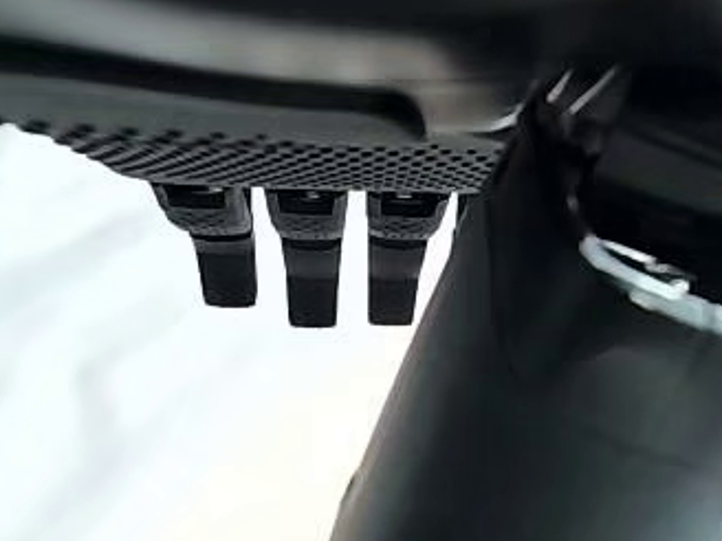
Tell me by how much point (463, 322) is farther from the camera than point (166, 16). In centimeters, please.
By about 2.2cm.
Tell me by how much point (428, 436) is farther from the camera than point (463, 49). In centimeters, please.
By about 2.2cm.
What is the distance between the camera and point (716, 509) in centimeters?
7.0cm, roughly.
